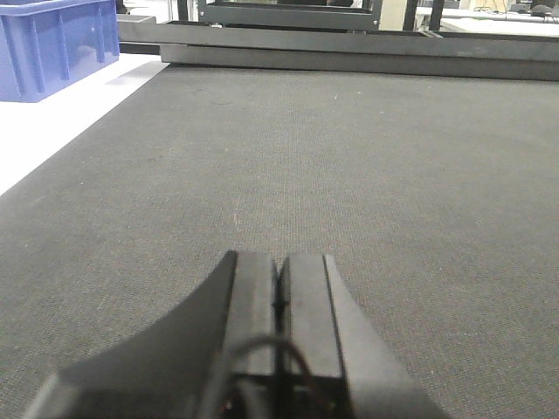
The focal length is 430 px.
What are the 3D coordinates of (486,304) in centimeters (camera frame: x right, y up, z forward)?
(15.2, -8.0, 30.5)

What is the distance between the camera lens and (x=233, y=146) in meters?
0.565

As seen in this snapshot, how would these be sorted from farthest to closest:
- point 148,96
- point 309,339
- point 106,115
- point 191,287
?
point 148,96
point 106,115
point 191,287
point 309,339

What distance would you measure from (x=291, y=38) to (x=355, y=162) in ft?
1.809

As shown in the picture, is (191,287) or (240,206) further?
(240,206)

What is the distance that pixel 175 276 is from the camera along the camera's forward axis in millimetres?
320

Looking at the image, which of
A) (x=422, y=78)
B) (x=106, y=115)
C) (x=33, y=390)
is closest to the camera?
(x=33, y=390)

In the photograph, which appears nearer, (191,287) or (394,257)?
(191,287)

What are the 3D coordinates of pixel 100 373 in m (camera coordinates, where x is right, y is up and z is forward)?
(-0.025, -0.027, 0.064)

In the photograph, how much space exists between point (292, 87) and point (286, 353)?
0.808 meters

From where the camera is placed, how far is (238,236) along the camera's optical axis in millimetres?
371

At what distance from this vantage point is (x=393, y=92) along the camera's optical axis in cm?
84.6

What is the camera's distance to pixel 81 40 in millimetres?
897

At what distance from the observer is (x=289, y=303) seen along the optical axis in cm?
9.2

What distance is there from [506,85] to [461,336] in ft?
2.746

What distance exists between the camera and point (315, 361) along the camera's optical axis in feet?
0.250

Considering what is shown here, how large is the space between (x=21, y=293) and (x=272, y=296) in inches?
10.66

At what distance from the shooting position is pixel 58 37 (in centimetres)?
82.0

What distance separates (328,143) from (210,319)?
0.517 metres

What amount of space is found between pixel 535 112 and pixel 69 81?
87.3 centimetres

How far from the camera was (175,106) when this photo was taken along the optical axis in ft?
2.357

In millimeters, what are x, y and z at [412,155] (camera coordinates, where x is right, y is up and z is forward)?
(184, 44, 554)

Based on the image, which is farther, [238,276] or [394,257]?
[394,257]
